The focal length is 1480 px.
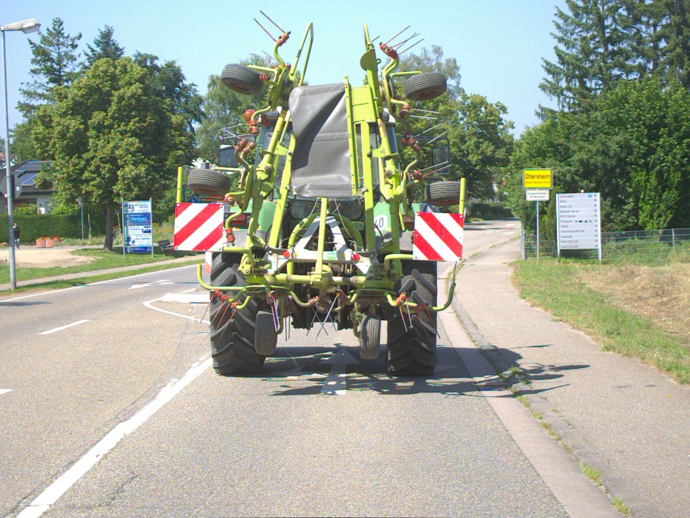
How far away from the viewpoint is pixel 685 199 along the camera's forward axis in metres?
53.2

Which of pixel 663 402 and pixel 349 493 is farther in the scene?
pixel 663 402

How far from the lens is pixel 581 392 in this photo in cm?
1358

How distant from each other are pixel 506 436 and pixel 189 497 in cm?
327

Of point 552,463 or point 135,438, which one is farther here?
point 135,438

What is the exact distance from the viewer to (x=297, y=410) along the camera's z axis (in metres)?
12.5

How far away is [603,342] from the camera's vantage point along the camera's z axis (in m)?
18.6

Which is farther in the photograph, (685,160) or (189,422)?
(685,160)

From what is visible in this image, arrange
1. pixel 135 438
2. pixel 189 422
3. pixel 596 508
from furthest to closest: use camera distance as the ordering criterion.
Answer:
pixel 189 422 → pixel 135 438 → pixel 596 508

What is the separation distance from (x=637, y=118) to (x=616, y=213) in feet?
11.8

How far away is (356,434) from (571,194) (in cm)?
3741

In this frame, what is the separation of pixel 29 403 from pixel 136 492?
4560 mm

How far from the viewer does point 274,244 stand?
13.4 metres

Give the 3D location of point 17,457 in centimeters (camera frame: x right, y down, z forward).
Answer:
(-220, 133, 993)

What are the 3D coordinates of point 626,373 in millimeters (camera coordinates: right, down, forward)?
(2851, 1149, 15003)

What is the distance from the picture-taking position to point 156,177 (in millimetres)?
70514

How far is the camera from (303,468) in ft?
31.3

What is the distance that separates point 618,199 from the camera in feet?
177

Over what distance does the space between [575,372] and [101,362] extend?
17.6 feet

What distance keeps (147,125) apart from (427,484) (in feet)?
212

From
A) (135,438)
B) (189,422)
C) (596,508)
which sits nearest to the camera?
(596,508)

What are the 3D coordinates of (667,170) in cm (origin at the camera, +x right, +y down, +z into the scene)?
(1152, -314, 5291)

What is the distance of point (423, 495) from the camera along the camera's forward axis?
8.62 meters
